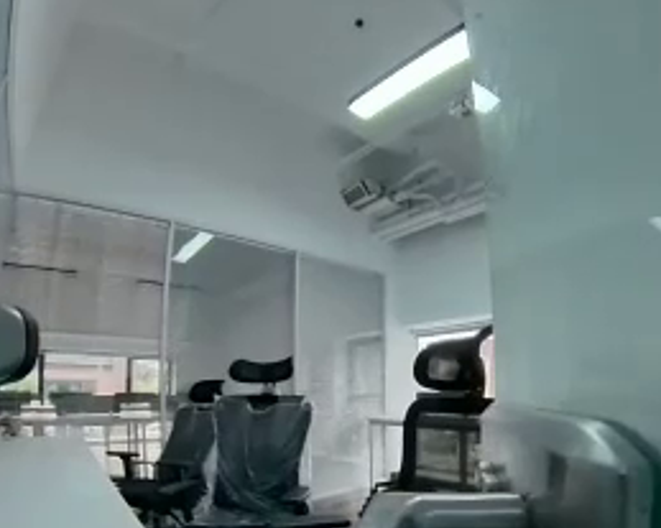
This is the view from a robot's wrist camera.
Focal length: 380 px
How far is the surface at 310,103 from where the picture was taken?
3904 millimetres.
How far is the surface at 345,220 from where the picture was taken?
4433 millimetres.
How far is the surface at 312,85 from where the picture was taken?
3670 millimetres.
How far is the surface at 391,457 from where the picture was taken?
3956 millimetres.
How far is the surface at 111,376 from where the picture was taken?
2732 millimetres.
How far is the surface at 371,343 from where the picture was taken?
4275 millimetres.
